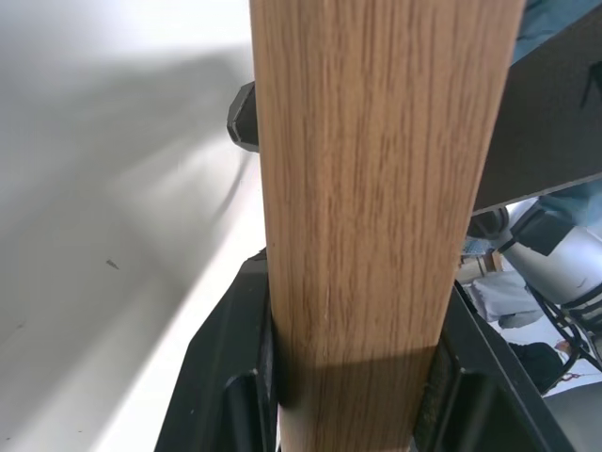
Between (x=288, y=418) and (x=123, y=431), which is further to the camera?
(x=123, y=431)

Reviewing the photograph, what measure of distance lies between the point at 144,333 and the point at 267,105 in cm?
14.2

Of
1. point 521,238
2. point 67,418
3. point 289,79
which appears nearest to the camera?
point 289,79

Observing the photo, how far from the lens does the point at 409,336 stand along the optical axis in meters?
0.061

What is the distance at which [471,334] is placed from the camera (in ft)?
0.208

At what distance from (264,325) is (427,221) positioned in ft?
0.107

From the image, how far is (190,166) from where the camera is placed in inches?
8.47

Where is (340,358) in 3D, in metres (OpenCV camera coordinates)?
(0.007, 0.022, 0.062)

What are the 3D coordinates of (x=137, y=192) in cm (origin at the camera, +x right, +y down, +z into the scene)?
(-7.6, -1.7, 17.4)

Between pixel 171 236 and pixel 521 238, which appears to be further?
pixel 521 238

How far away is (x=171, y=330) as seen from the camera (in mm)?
182

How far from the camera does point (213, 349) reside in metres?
0.061

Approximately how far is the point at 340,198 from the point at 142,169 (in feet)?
0.505

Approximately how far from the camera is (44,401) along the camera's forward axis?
0.120 metres

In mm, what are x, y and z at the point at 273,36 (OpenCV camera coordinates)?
(-4, -26, 50)

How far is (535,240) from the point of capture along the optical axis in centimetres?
28.8

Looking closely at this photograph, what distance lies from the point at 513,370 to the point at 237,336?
4.5cm

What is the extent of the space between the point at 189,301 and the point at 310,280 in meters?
0.157

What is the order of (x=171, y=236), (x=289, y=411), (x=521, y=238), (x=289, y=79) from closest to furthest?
(x=289, y=79) < (x=289, y=411) < (x=171, y=236) < (x=521, y=238)

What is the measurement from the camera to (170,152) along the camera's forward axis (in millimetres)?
201

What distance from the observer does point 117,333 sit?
0.150 m

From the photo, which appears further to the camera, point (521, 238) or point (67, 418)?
point (521, 238)
